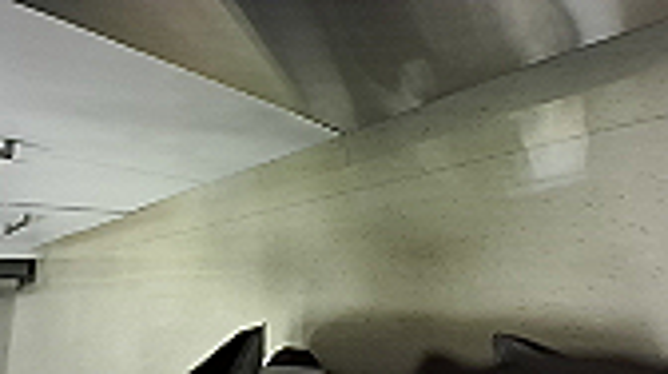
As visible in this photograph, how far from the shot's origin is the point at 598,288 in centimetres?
54.4

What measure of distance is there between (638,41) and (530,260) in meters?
0.377

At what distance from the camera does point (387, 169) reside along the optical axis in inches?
30.84

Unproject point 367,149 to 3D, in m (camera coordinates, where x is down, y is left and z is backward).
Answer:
(-0.086, -0.079, -0.819)

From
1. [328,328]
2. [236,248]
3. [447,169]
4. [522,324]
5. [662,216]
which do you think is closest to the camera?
[662,216]

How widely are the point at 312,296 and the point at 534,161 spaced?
55.7cm

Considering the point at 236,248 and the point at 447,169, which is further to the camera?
the point at 236,248

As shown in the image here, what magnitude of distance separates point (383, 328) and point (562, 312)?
0.326 meters

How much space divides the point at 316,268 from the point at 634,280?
593mm

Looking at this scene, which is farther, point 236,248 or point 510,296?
point 236,248

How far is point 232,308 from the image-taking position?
103.5 centimetres

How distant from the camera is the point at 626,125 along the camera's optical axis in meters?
0.548

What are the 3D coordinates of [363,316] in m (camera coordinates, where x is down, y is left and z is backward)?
(0.279, -0.066, -0.773)

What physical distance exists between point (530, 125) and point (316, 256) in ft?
1.751

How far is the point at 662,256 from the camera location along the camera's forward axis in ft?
1.659

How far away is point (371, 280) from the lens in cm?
77.3

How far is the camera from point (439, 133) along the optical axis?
0.722 m

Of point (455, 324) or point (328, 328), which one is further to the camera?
point (328, 328)

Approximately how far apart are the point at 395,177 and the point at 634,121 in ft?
1.317

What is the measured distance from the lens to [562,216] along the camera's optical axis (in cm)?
58.5

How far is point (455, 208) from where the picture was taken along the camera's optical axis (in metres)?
0.688

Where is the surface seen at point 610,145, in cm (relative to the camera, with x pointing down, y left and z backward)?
(-6.5, -43.1, -55.7)

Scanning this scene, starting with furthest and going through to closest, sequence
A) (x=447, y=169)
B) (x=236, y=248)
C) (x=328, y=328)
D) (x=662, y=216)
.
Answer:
(x=236, y=248)
(x=328, y=328)
(x=447, y=169)
(x=662, y=216)
